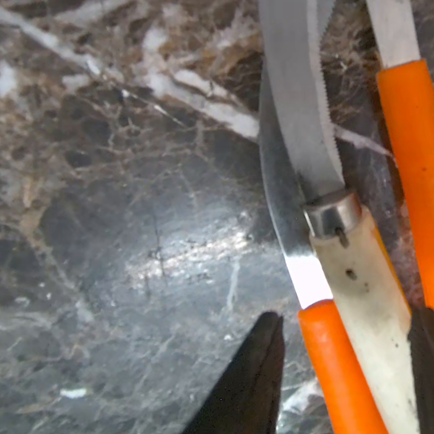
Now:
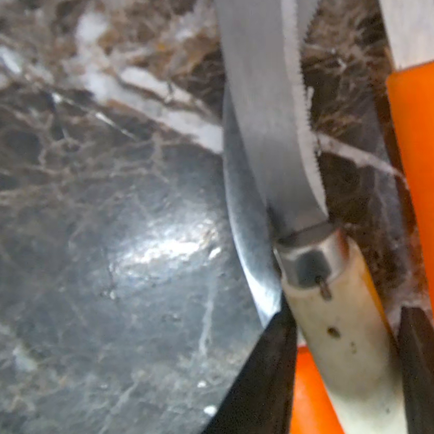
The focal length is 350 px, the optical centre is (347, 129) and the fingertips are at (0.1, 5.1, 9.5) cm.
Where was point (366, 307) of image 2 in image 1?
[375, 255]
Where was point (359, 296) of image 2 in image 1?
[370, 245]
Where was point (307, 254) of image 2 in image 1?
[329, 210]
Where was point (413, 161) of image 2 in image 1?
[398, 138]
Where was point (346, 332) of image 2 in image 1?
[361, 274]
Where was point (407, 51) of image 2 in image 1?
[392, 54]
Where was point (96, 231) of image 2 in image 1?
[149, 201]
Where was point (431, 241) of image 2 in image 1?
[414, 205]
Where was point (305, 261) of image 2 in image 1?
[327, 216]
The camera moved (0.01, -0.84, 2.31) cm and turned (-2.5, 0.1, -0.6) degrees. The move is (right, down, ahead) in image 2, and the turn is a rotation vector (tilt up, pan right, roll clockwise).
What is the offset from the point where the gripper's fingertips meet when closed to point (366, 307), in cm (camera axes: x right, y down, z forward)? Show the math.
Match in image 1: (375, 255)
Lens distortion: small
Corrected for the turn = (375, 255) rotated by (2.5, -0.1, 0.6) degrees = (373, 238)
Shift in y = 238 - 307 = -69 px
Pixels from centre = 238 - 129 = 109 px
Depth = (focal length × move down - pixels from centre × move ahead) / shift = (350 × (-0.84) - 109 × 2.31) / (-69) = (-294 - 251.79) / (-69) = -545.79 / (-69) = 7.9 cm
Right of the camera ≈ 0.4 cm
Down from the camera ≈ 3.8 cm
From the fingertips = (right, down, depth) - fingertips = (0.4, 3.8, 7.9) - (0.1, 5.1, 9.5) = (0.3, -1.3, -1.6) cm
Is that point where the fingertips would close? no
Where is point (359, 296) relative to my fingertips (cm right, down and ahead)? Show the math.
Match in image 1: (370, 245)
Lens distortion: small
Corrected for the turn = (370, 245) rotated by (2.5, -0.1, 0.6) degrees = (368, 228)
Shift in y = 228 - 296 = -68 px
Pixels from centre = 228 - 129 = 99 px
Depth = (focal length × move down - pixels from centre × move ahead) / shift = (350 × (-0.84) - 99 × 2.31) / (-68) = (-294 - 228.69) / (-68) = -522.69 / (-68) = 7.7 cm
Right of the camera ≈ 0.3 cm
Down from the camera ≈ 3.4 cm
From the fingertips = (right, down, depth) - fingertips = (0.3, 3.4, 7.7) - (0.1, 5.1, 9.5) = (0.2, -1.7, -1.8) cm
Is that point where the fingertips would close? no
